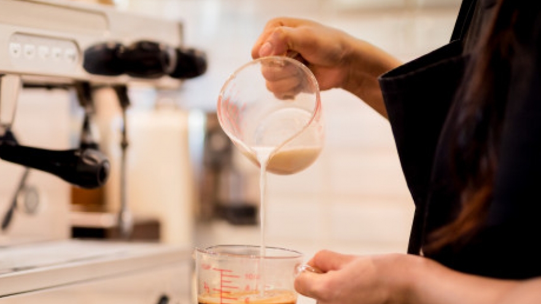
(1) Which has the larger distance to the camera, the glass measuring cup near (272, 113) or point (420, 266)?
Solution: The glass measuring cup near (272, 113) is deeper.
(2) Has point (23, 35) got more than 2 meters of space between it and the camera? (yes/no)
Solution: No.
(3) Let me know the depth of the steam wand near (124, 176). No need to be exact.
Solution: I'd say 1.41 meters.
